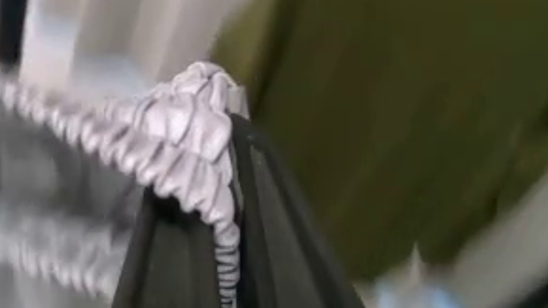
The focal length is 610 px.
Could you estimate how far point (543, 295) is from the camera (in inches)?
24.10

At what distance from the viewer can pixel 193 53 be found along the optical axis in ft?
4.76

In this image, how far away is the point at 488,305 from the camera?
1.40m

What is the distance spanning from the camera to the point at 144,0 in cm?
146.3

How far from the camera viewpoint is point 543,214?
1.23m

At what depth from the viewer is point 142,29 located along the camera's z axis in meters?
1.50

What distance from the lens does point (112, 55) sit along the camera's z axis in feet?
5.16

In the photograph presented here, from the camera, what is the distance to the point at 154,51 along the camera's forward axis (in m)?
1.50
